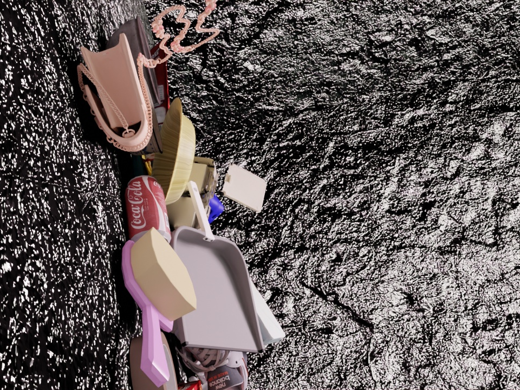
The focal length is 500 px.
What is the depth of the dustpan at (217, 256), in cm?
70.6
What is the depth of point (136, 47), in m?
0.794
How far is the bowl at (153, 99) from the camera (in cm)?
73.4
